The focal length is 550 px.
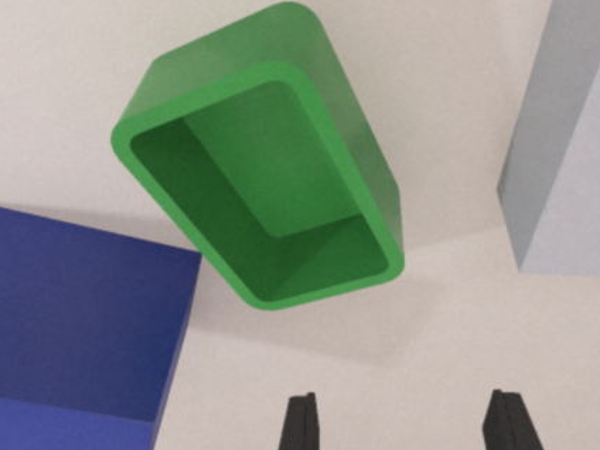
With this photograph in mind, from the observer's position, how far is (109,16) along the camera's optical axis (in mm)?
182

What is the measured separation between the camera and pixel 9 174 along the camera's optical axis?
23.3 centimetres

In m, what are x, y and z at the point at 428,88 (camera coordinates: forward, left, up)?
(0.189, -0.045, 0.048)

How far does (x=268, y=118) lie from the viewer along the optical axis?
0.655 feet

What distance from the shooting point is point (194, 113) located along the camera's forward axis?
0.20 m

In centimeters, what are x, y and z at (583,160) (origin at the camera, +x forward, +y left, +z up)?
(14.9, -7.9, 1.8)

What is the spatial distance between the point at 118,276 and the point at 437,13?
162 mm

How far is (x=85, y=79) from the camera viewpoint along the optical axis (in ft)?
0.65

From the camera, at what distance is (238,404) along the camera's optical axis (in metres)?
0.35

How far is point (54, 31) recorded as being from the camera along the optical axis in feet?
0.61

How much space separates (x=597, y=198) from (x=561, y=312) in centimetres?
12.8

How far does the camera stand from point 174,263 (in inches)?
9.74

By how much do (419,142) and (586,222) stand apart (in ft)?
0.22
